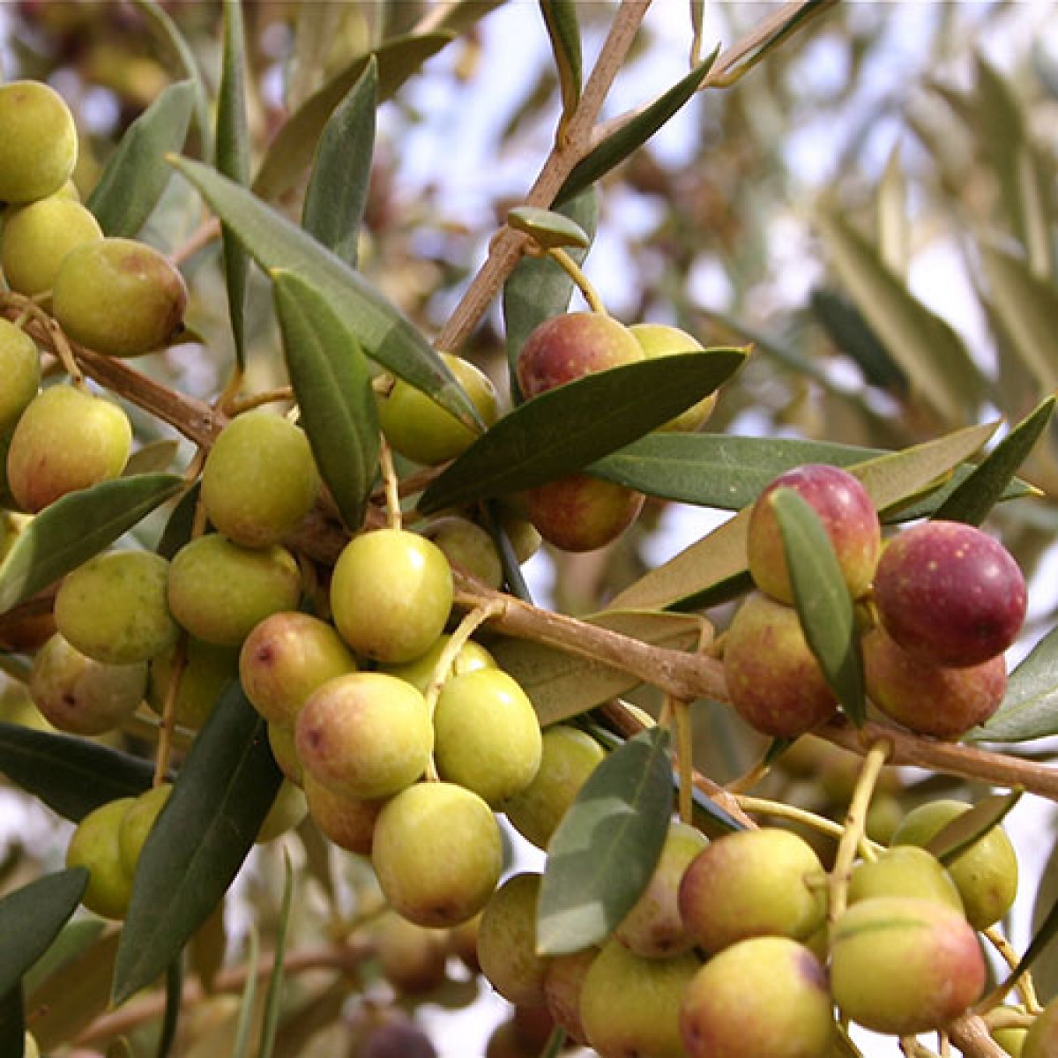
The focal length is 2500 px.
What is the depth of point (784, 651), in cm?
31.2
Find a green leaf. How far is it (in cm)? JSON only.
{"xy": [731, 534], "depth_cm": 35.7}
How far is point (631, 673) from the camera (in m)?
0.338
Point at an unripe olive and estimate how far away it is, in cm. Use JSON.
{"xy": [905, 964], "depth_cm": 28.5}
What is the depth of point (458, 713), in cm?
32.7
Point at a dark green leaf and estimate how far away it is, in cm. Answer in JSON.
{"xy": [577, 425], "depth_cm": 34.7}
